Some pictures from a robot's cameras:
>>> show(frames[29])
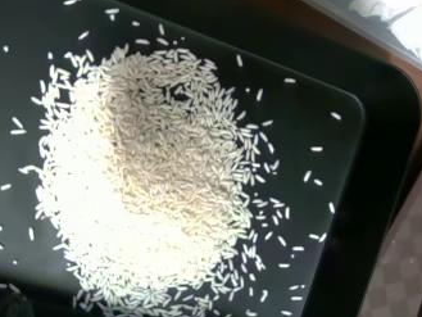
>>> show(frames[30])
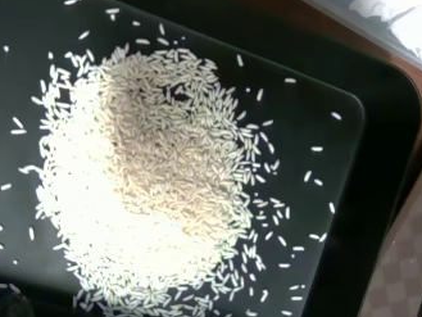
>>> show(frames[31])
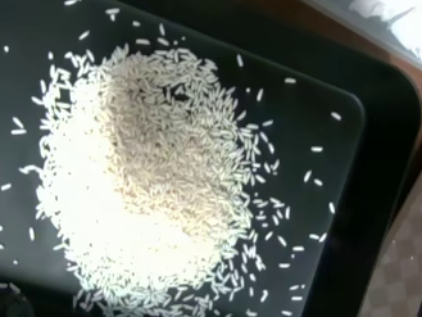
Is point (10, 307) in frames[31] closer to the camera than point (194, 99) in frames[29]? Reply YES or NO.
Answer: YES
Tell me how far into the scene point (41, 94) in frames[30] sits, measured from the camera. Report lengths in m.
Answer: 0.22
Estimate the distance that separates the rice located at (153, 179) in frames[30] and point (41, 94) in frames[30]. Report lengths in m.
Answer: 0.07
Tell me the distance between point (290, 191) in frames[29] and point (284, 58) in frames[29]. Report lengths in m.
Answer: 0.08
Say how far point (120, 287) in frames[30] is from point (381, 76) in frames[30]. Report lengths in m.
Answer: 0.18
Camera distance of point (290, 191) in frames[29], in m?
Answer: 0.24
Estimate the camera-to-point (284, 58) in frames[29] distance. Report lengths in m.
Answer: 0.24
